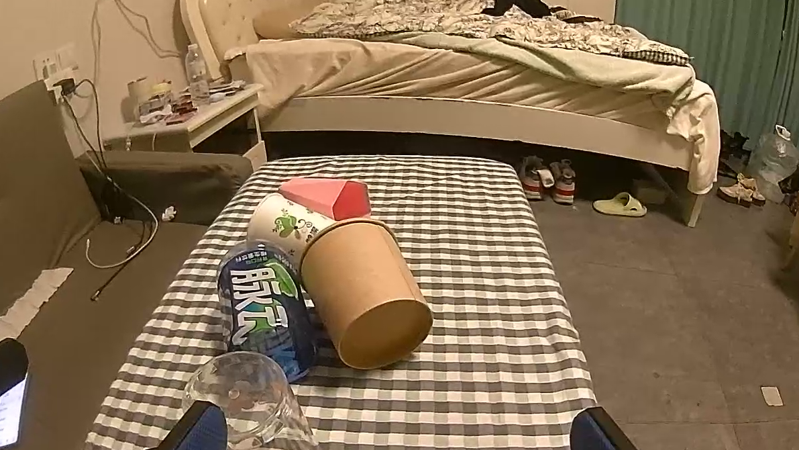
1. If the image is revealed gradually from the bottom up, which of the blue bottle near 260,292 or the white paper cup near 283,222 appears last?
The white paper cup
2. With 12 o'clock as straight ahead, which is closer to the direction of the blue bottle near 260,292 for a viewer in front of the camera looking back at it: 9 o'clock or 3 o'clock?
3 o'clock
3. If your eyes travel up the frame, which of the brown paper cup near 372,307 or the white paper cup near 283,222 is the final one they meet?
The white paper cup
